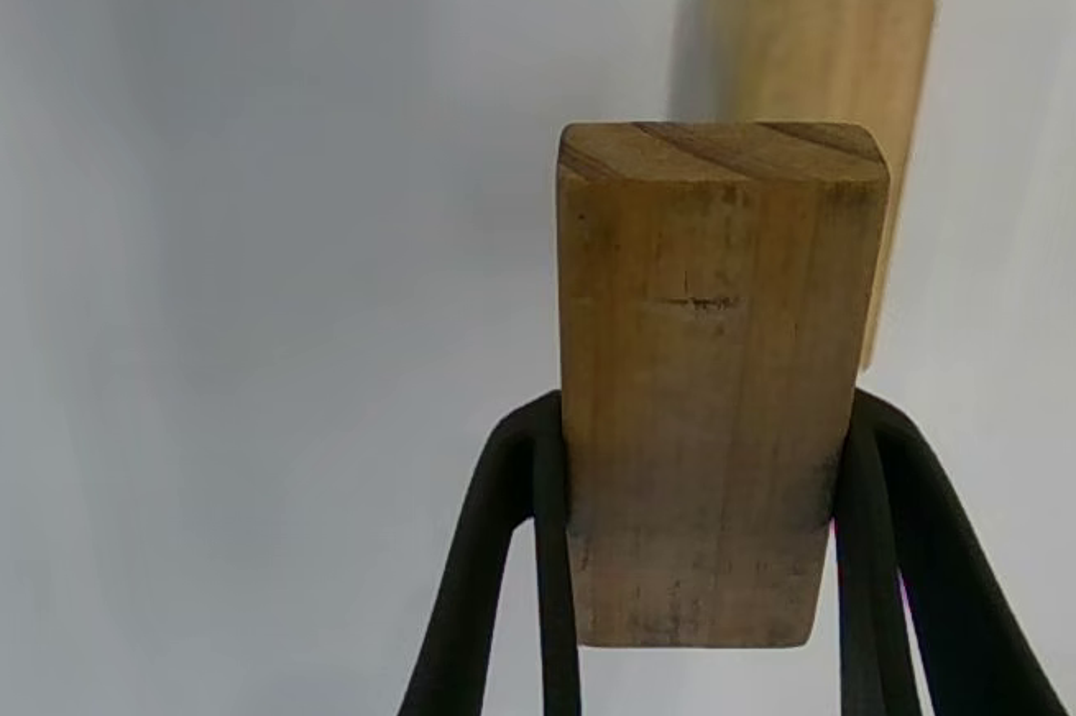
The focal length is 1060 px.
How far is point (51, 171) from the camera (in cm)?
21.1
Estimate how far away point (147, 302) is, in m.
0.223
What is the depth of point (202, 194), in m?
0.217
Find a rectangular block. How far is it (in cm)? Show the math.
Position in the image: (705, 368)
Endpoints: (560, 385), (855, 385)
Apparent span = 855 − 560 = 295 px
Actual span ≈ 3.3 cm
Distance = focal length × actual span ÷ apparent span = 1060 × 3.3 ÷ 295 = 11.9 cm
